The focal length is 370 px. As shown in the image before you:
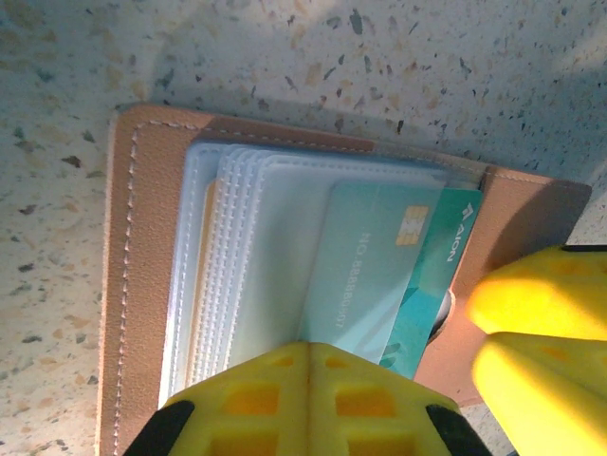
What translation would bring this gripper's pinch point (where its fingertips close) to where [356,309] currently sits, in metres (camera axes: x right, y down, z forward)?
(0.012, -0.013, 0.003)

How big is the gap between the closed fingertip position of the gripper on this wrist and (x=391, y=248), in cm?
3.6

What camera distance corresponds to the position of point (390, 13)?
0.273 feet

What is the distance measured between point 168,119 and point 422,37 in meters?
0.066

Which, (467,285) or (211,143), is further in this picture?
(467,285)

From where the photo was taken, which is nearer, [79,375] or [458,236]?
[79,375]

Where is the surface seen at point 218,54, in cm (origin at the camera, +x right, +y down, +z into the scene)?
(-1.6, -3.2, 6.8)

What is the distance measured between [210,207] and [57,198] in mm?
26

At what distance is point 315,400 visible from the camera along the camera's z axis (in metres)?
0.063

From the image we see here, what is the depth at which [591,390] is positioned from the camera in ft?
0.241

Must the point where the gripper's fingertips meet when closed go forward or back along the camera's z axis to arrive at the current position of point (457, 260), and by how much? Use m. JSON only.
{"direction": "forward", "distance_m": 0.020}

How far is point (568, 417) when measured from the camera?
0.242 ft

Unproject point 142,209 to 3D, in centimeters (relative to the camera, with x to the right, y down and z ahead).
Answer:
(-2.9, -0.3, 6.6)

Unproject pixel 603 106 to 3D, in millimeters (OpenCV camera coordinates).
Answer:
(126, -50, 153)

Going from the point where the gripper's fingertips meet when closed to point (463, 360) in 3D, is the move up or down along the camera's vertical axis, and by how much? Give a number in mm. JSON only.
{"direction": "down", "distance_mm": 18}

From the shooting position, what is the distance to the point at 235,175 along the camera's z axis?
0.068m

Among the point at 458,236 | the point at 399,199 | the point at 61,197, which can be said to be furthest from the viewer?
the point at 458,236

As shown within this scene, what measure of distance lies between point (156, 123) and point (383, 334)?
8.2 cm

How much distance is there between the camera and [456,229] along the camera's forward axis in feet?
0.346

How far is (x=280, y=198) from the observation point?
7.2 centimetres

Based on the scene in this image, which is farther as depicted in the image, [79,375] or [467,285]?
[467,285]

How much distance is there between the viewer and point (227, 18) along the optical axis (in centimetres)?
6.7

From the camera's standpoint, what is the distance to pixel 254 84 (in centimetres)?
7.4

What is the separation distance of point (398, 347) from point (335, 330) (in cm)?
3.1

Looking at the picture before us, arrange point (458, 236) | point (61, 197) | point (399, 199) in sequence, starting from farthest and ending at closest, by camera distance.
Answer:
point (458, 236), point (399, 199), point (61, 197)

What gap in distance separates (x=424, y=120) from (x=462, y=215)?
2.9 centimetres

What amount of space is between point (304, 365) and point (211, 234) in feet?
0.109
